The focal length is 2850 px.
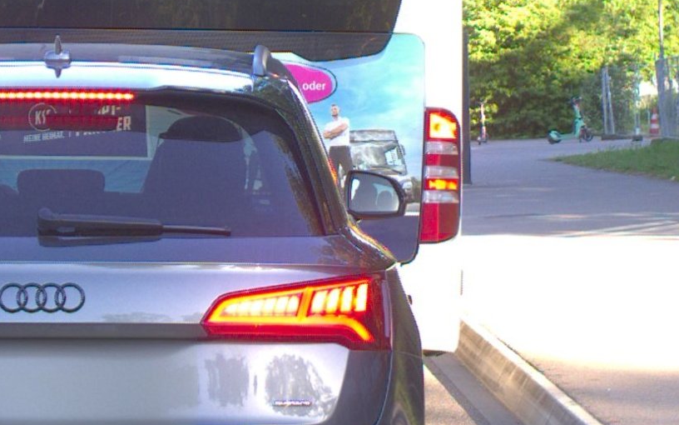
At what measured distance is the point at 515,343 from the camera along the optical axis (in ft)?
51.5

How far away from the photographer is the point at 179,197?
673cm

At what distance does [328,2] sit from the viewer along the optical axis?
12.3 metres

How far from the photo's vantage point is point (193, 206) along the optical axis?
21.9 ft

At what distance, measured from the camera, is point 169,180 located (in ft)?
22.0

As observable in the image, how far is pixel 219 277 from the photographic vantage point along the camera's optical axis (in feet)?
22.0

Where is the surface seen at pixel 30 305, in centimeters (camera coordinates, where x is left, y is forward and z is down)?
(72, 658, 21)

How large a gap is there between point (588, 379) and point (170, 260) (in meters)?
7.10

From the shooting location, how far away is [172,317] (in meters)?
6.54

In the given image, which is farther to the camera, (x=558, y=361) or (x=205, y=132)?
(x=558, y=361)

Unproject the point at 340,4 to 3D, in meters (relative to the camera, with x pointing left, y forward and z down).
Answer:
(-0.01, 12.33, -0.89)

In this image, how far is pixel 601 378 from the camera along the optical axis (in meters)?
13.5

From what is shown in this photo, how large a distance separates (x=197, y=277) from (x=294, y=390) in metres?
0.35

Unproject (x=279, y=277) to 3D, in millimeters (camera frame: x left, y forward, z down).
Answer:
(142, 6660, 151)

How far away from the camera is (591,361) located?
47.6 feet

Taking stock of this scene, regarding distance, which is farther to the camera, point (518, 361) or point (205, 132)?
point (518, 361)

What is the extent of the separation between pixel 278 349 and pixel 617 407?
589 cm

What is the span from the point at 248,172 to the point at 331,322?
16.6 inches

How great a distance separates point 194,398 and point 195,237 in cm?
37

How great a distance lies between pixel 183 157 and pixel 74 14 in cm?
554

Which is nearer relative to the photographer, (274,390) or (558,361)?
(274,390)
